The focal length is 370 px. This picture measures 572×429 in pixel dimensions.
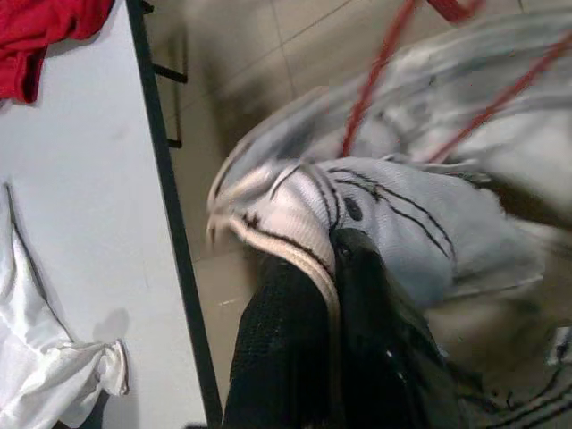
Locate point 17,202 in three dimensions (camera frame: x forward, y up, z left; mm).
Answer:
(418, 11, 314)

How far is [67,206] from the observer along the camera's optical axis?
0.356 metres

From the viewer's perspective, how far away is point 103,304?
33.4cm

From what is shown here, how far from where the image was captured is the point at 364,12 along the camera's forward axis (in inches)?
34.03

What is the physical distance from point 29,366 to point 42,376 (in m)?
0.033

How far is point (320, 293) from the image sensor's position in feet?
0.214

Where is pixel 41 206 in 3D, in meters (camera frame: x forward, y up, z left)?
(0.386, 0.007, 0.264)

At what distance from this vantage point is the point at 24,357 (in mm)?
313

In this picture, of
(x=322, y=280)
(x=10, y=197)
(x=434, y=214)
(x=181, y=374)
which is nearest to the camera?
(x=322, y=280)

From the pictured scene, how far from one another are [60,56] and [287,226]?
1.252ft

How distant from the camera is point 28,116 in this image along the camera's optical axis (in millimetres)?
393

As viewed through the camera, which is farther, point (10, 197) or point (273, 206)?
point (10, 197)

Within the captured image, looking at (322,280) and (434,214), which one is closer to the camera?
(322,280)

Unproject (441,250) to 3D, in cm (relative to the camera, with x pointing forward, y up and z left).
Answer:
(11.8, -1.3, -5.0)

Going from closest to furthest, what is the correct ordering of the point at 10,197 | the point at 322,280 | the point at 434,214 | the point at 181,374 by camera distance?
the point at 322,280
the point at 434,214
the point at 181,374
the point at 10,197

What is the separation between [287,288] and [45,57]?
1.390ft

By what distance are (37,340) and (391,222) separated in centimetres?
35.2

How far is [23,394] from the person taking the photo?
0.272 metres

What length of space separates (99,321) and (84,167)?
0.476 feet

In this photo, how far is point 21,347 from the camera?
1.048 ft

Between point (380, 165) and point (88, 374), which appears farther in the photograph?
point (88, 374)

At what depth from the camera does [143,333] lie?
0.982 feet

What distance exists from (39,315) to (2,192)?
0.173 meters
